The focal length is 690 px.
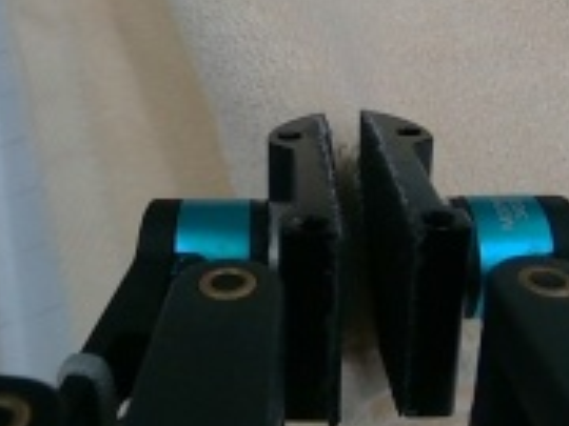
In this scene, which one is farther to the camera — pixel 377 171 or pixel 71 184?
pixel 71 184

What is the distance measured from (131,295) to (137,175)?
0.405 ft

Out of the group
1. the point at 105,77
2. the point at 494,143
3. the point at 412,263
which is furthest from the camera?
the point at 105,77

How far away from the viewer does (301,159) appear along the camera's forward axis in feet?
0.313

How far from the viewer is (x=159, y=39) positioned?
223 mm

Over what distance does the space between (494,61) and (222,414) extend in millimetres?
162

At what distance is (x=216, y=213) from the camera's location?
88mm

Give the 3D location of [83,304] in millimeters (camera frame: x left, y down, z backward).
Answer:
(52, 24, -181)

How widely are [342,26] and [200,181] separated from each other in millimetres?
59

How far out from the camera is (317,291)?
81 mm

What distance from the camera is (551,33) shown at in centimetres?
19.7

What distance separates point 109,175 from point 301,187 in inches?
4.82

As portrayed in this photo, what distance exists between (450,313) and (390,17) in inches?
5.23

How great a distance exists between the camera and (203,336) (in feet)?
0.209

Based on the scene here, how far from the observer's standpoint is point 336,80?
17.0cm

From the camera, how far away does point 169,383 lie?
58mm

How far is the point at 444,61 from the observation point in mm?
190

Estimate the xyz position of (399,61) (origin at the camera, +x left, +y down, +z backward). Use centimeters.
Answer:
(-3.2, -4.2, -18.7)

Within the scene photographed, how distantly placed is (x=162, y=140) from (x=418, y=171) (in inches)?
4.92

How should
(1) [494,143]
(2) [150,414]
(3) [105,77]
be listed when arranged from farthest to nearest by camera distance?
1. (3) [105,77]
2. (1) [494,143]
3. (2) [150,414]

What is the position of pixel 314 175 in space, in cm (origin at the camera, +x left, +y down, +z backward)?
(-0.4, -0.5, -9.3)

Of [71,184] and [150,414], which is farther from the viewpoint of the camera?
[71,184]

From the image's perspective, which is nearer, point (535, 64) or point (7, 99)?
point (535, 64)
